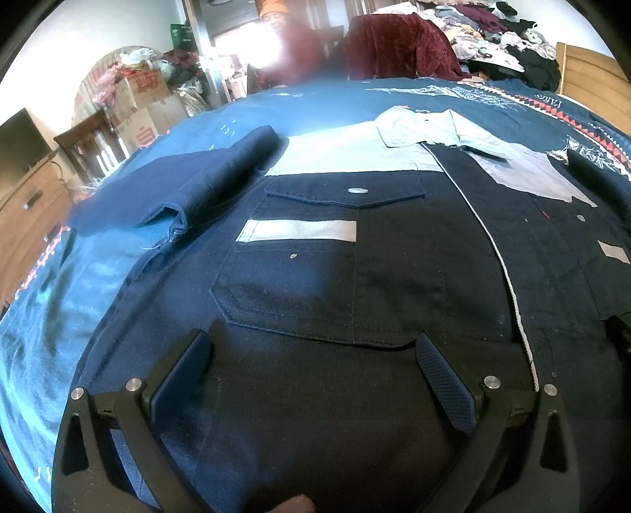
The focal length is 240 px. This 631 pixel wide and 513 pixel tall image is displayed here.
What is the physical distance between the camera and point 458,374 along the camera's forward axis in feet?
0.21

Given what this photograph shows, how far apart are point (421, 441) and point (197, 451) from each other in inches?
3.42

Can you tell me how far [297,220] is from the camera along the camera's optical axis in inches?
6.72

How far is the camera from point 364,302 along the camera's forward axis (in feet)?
0.39

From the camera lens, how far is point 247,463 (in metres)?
0.07

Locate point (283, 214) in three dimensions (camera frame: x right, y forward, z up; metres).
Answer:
(-0.023, 0.178, 0.036)

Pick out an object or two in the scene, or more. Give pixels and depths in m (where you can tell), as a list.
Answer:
- wooden dresser (24, 213)
- large dark navy work shirt (354, 285): 0.126 m
- patterned blue bed cover (59, 296)

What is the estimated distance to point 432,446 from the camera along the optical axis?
0.203ft

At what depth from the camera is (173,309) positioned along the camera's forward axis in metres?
0.13

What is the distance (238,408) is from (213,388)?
0.052 ft

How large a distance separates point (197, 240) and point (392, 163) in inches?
7.73

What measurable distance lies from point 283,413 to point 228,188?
183 millimetres

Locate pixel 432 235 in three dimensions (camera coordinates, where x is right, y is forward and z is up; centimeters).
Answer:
(7.7, 14.4, 1.8)

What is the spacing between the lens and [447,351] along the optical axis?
79mm

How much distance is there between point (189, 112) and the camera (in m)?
1.43

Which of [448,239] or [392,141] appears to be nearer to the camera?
[448,239]

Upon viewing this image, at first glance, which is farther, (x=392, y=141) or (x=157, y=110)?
(x=157, y=110)

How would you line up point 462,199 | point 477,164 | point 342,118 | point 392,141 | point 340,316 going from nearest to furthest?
point 340,316
point 462,199
point 477,164
point 392,141
point 342,118
